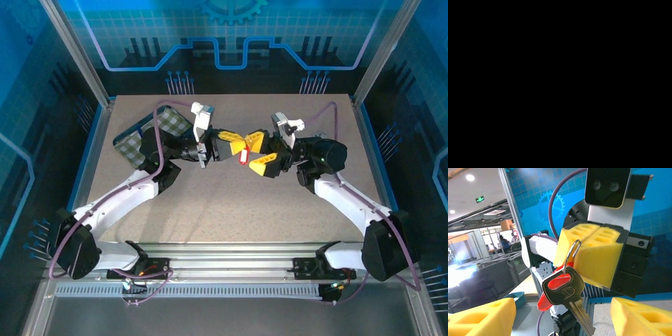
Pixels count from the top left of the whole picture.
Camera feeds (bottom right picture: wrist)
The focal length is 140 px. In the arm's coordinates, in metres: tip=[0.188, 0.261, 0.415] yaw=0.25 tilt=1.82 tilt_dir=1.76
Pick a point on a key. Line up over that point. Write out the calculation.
Key: at (563, 288)
Going straight down, the gripper lands at: (562, 304)
Offset right in the image ~ 0.003 m
Offset up in the image ~ -0.003 m
Image right, in the arm's axes = (cos(yaw), sin(yaw)) = (cos(0.25), sin(0.25)) = (0.969, 0.247)
Image up, in the arm's axes = (-sin(yaw), cos(yaw)) = (-0.247, 0.969)
Move = offset right * image right + offset up * image up = 0.003 * (0.969, 0.247) + (-0.003) * (-0.247, 0.969) = (0.004, -0.002) m
New position = tip + move = (0.188, 0.261) + (0.004, -0.002) = (0.192, 0.259) m
Distance to move = sqrt(0.004**2 + (-0.002)**2) = 0.004 m
Lined up before moving (within 0.02 m)? 0.004 < 0.02, so yes
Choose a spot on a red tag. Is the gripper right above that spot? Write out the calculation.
Red tag: at (543, 301)
Going straight down, the gripper lands at: (562, 304)
Offset right in the image ~ -0.013 m
Offset up in the image ~ 0.003 m
Image right, in the arm's axes = (cos(yaw), sin(yaw)) = (cos(0.25), sin(0.25)) = (0.969, 0.247)
Image up, in the arm's axes = (-sin(yaw), cos(yaw)) = (-0.247, 0.969)
Move = offset right * image right + offset up * image up = -0.013 * (0.969, 0.247) + 0.003 * (-0.247, 0.969) = (-0.013, 0.000) m
New position = tip + move = (0.188, 0.261) + (-0.013, 0.000) = (0.175, 0.261) m
Distance to move = sqrt((-0.013)**2 + 0.000**2) = 0.013 m
Lined up (within 0.02 m)? 0.013 < 0.02, so yes
